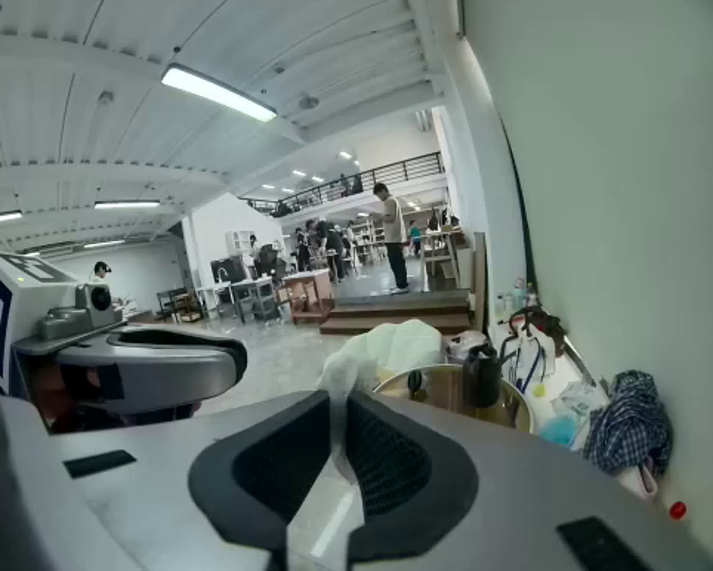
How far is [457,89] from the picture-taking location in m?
1.25

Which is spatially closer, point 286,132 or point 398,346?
point 398,346

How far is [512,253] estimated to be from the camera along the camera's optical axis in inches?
55.11

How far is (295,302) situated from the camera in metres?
3.45

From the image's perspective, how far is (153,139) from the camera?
1835 millimetres

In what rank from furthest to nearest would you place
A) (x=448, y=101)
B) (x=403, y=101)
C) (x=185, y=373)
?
(x=403, y=101) > (x=448, y=101) > (x=185, y=373)

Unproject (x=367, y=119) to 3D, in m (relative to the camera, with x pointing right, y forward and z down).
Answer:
(0.170, 2.476, -2.113)

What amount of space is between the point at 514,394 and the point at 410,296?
2.28 metres

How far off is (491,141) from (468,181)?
2.545 feet

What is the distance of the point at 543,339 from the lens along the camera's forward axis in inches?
30.95

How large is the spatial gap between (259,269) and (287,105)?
3.31m

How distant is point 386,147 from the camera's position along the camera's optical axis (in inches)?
231.86

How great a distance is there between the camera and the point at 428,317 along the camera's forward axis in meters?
2.53

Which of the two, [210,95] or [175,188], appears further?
[175,188]

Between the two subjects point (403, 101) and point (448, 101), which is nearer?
point (448, 101)

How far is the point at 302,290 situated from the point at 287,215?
2.72m

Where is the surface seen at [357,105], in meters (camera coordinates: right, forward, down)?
(0.044, 2.465, -2.337)

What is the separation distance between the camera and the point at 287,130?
256.0cm

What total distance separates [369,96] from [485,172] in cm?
196.5

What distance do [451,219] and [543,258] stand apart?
523.6 cm

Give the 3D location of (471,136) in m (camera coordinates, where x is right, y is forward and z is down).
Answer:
(0.821, 1.333, -1.039)

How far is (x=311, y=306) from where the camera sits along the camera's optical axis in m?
3.40

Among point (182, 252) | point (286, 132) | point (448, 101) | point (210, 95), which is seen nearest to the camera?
point (210, 95)
